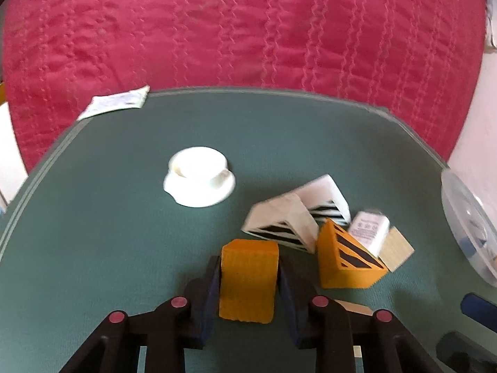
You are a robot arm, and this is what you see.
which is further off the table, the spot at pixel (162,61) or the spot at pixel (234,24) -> the spot at pixel (234,24)
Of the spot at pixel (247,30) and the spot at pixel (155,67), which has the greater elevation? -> the spot at pixel (247,30)
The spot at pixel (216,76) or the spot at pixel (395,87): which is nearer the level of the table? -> the spot at pixel (216,76)
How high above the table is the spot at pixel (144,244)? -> 0.0 inches
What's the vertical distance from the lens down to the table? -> 5.2 inches
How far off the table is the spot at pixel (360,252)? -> 1.2 inches
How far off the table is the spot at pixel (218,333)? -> 0.0 inches
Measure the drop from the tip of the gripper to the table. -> 0.6 inches
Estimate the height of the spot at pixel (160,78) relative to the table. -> 1.1 inches
